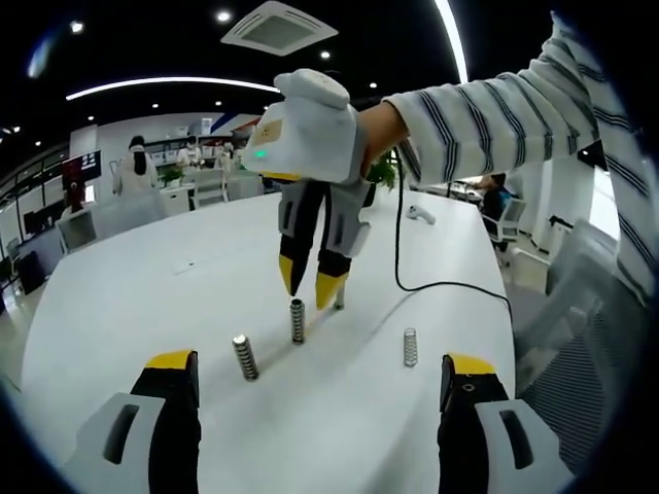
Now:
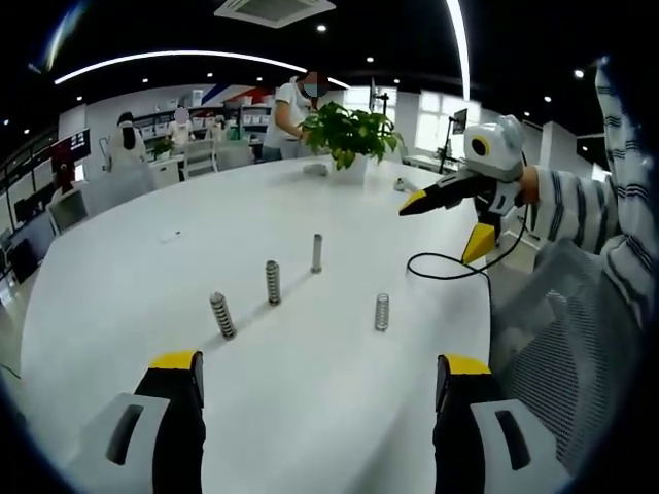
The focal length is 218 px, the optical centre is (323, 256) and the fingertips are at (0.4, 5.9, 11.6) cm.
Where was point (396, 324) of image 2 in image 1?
[424, 358]
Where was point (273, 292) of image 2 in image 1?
[297, 331]
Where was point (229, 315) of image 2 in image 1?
[252, 357]
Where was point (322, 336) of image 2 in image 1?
[351, 375]
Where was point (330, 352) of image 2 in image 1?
[359, 392]
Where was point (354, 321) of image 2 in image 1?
[382, 359]
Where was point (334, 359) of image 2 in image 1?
[363, 399]
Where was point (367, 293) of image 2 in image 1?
[393, 329]
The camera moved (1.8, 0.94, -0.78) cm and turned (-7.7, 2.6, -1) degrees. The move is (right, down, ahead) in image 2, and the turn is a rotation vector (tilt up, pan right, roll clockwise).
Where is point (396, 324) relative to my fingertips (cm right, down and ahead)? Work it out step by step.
Same point in image 1: (424, 358)
Lens distortion: too large to triangulate
Depth ~ 24.1 cm
Right of the camera ~ 8.7 cm
Down from the camera ~ 8.1 cm
From the fingertips = (right, down, depth) - fingertips = (8.7, 8.1, 24.1) - (0.4, 5.9, 11.6) = (8.3, 2.2, 12.5) cm
Would the fingertips close on that exact spot? no
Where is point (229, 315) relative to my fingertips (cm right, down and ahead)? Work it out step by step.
Same point in image 1: (252, 357)
Lens distortion: too large to triangulate
Depth ~ 19.9 cm
Right of the camera ~ -9.5 cm
Down from the camera ~ 6.0 cm
From the fingertips = (right, down, depth) - fingertips = (-9.5, 6.0, 19.9) - (0.4, 5.9, 11.6) = (-9.9, 0.1, 8.3) cm
Would the fingertips close on that exact spot? no
